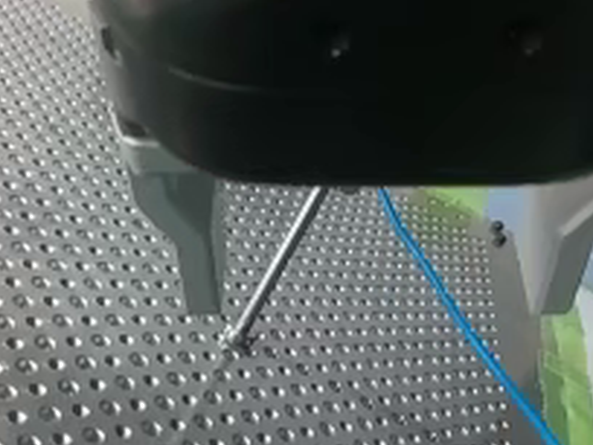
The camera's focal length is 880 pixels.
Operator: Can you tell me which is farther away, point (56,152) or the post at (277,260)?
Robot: Point (56,152)
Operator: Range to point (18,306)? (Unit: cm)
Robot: Around 41.3 centimetres
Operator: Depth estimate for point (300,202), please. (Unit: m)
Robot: Around 0.665 metres
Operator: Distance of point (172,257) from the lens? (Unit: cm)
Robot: Around 51.0 centimetres
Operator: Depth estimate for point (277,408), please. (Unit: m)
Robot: Around 0.436 metres
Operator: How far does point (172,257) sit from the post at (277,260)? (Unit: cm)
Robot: Around 8.6 centimetres
